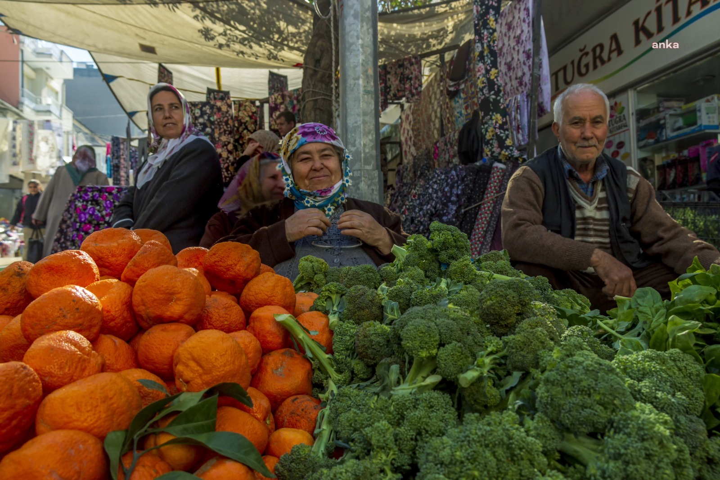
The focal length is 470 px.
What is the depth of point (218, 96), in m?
7.25
